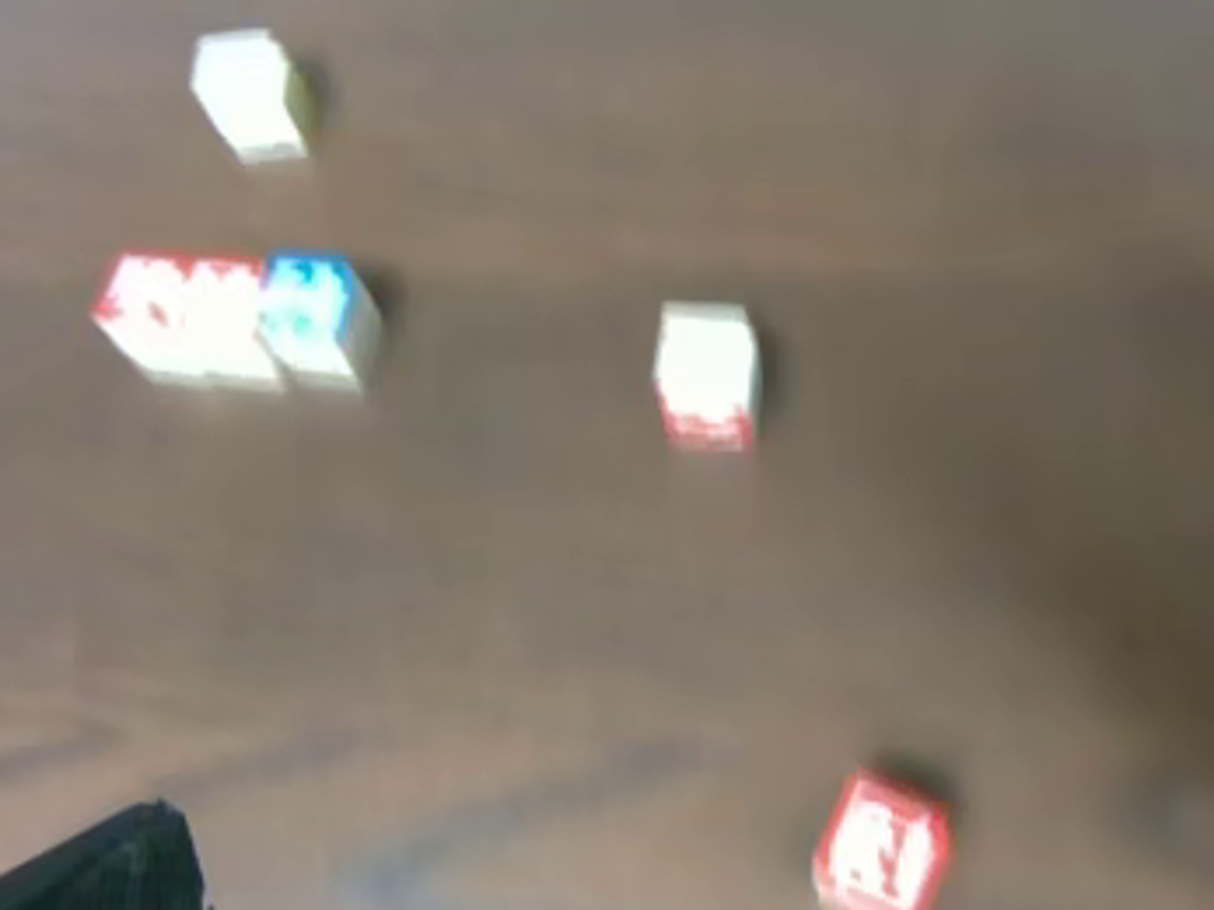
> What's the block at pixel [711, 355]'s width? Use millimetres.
35 millimeters.
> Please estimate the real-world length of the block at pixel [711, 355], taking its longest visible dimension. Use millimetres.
51 millimeters.
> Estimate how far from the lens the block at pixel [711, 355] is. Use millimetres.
390 millimeters.
